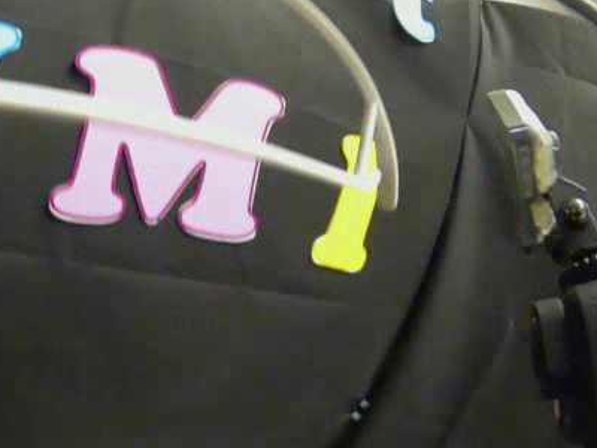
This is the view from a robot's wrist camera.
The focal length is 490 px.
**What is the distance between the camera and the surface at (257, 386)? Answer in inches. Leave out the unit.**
35.9

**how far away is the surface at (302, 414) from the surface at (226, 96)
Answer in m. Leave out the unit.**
0.779

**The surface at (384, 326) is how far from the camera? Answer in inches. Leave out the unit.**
44.2

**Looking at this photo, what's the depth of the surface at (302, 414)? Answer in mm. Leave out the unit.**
1029

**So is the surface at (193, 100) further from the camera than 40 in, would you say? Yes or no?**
no

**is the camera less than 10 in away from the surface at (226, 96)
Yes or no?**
no

